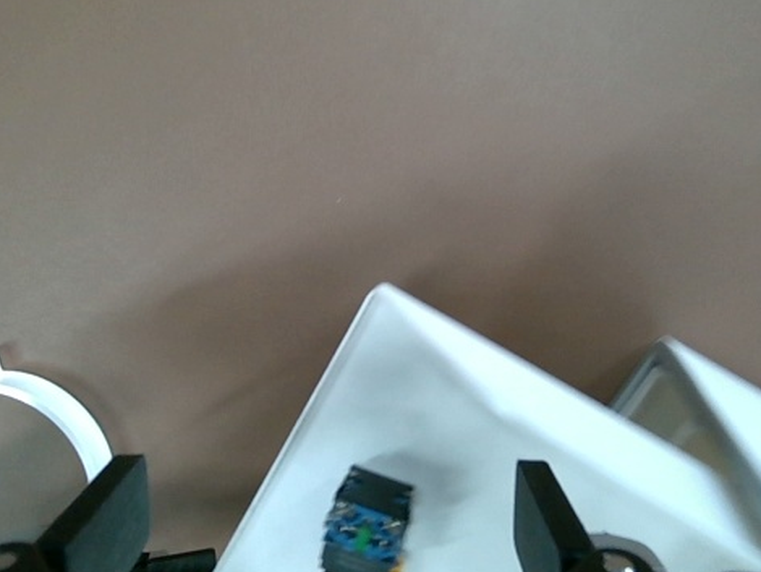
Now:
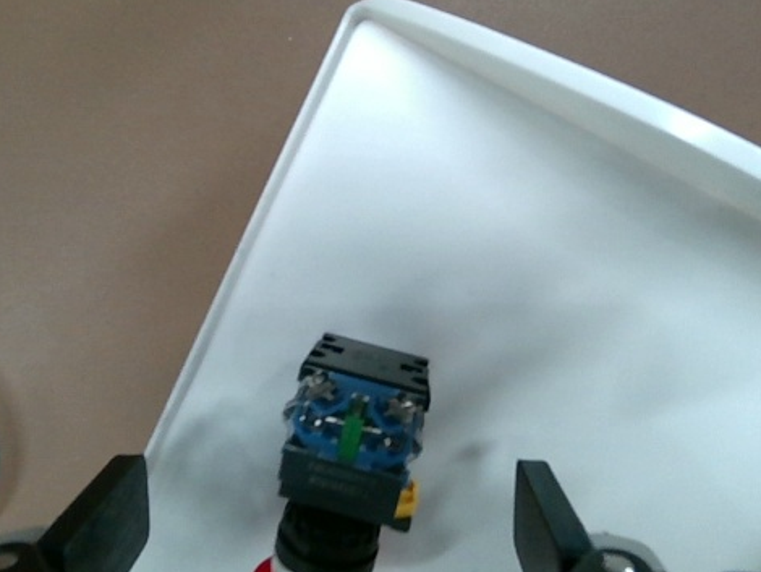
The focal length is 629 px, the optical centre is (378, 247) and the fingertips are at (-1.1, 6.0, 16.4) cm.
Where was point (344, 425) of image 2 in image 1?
[358, 532]
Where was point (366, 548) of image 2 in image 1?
out of view
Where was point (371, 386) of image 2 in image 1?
[375, 513]
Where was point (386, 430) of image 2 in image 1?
[382, 537]
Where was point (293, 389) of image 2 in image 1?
[331, 505]
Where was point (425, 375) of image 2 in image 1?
[409, 502]
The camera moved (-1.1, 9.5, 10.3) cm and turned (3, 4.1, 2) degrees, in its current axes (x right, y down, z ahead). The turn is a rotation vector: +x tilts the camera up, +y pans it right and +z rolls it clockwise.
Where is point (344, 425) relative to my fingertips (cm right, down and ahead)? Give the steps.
In image 1: (358, 532)
Lens distortion: small
With the camera's turn undone = (358, 532) rotated by (-3, -4.1, -2) degrees = (323, 575)
Shift in y = 575 - 425 = 150 px
Pixels from centre = 575 - 247 = 328 px
Depth = (focal length * move down - pixels from centre * move ahead) / shift = (629 * 9.5 - 328 * 10.3) / 150 = (5975.5 - 3378.4) / 150 = 2597.1 / 150 = 17.3 cm
Right of the camera = (x - centre x) * depth / focal length = (344 - 378) * 17.3 / 629 = -0.9 cm
Down from the camera = (y - centre y) * depth / focal length = (425 - 247) * 17.3 / 629 = 4.9 cm
Offset = (right, down, depth) - fingertips = (-0.9, 4.9, 17.3) - (-1.1, 6.0, 16.4) = (0.2, -1.1, 0.9) cm
Would the fingertips close on that exact spot? maybe
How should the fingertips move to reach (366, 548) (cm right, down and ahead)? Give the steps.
In image 1: out of view, so can't triangulate
Estimated depth ≈ 17.4 cm
Right of the camera = (x - centre x) * depth / focal length = (366 - 378) * 17.4 / 629 = -0.3 cm
Down from the camera = (y - centre y) * depth / focal length = (548 - 247) * 17.4 / 629 = 8.3 cm
Offset = (right, down, depth) - fingertips = (-0.3, 8.3, 17.4) - (-1.1, 6.0, 16.4) = (0.8, 2.3, 1.0) cm
Would the fingertips close on that exact spot? no
